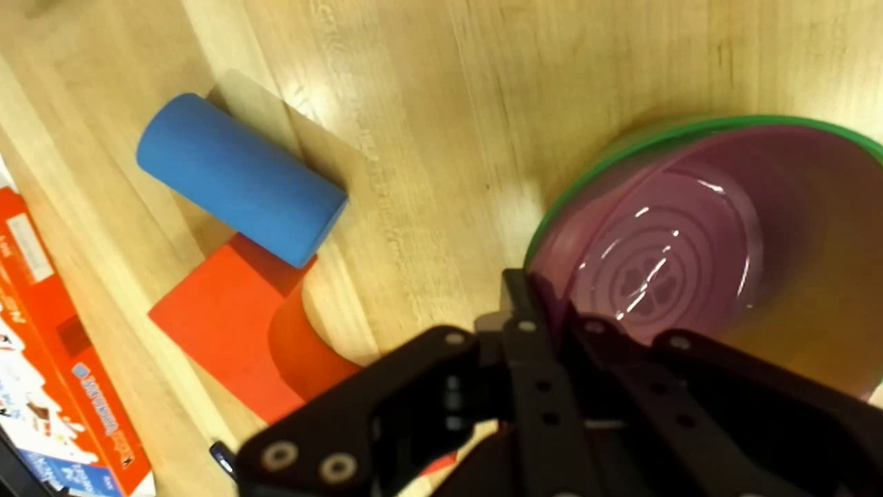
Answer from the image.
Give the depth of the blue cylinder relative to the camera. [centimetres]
Estimated at 20.2 centimetres.
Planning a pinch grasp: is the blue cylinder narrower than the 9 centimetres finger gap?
Yes
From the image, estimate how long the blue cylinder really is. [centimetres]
Probably 8.0 centimetres.
